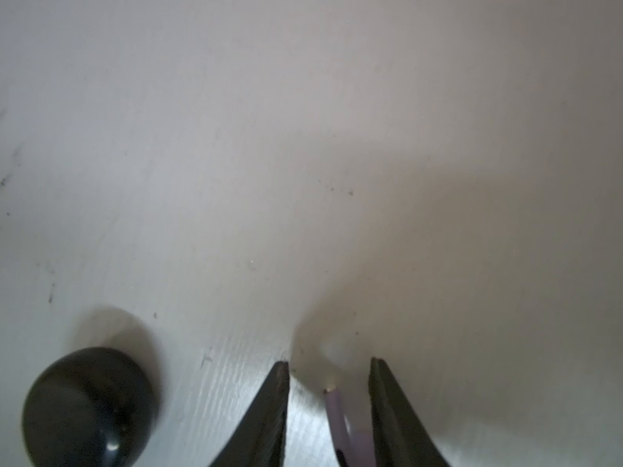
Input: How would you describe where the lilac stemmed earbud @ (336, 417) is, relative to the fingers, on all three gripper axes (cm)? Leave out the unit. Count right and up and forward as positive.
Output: [0.4, -1.8, -0.3]
